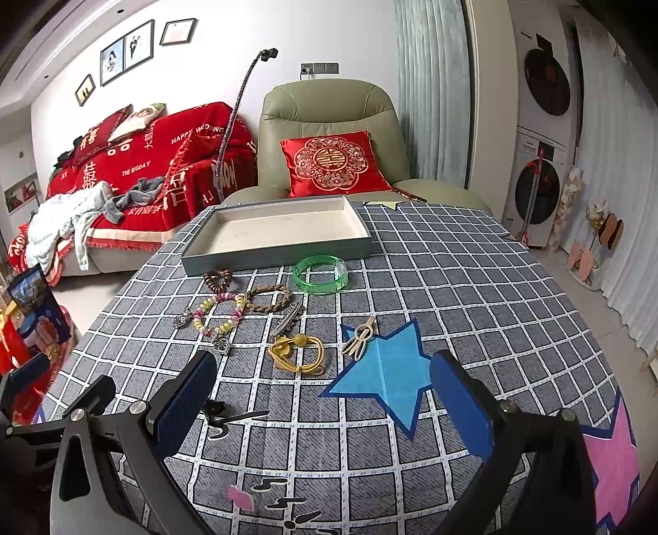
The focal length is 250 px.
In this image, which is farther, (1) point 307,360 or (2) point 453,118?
(2) point 453,118

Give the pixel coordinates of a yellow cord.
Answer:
(296, 351)

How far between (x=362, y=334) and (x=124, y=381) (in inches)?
10.82

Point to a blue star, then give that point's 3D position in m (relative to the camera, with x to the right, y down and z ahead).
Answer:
(386,370), at (0.061, 0.084, 0.222)

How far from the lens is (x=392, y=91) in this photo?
4.450 ft

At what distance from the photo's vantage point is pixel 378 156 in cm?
112.1

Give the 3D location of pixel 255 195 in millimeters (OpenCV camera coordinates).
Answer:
(-242, -308, 857)

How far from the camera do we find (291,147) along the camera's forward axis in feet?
3.38

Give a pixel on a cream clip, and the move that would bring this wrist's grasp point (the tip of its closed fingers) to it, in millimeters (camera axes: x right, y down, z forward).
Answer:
(360,341), offset (37, 25, 119)

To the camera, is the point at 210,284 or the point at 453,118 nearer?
the point at 210,284

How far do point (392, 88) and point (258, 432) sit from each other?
1951mm

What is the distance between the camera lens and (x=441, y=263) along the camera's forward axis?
1.189ft

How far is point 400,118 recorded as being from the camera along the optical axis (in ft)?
4.40

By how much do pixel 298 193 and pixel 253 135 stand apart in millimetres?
973

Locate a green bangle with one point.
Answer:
(321,274)

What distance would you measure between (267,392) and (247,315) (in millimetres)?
108

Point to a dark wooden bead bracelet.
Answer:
(217, 280)

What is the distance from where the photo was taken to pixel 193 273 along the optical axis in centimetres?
36.1

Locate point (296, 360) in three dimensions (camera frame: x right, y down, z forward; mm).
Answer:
(-25, 77, 237)

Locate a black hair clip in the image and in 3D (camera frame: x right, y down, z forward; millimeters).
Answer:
(215, 407), at (-94, 111, 189)

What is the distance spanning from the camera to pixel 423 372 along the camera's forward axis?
21.6cm

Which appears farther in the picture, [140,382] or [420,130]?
[420,130]

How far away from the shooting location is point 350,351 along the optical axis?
24.3 cm
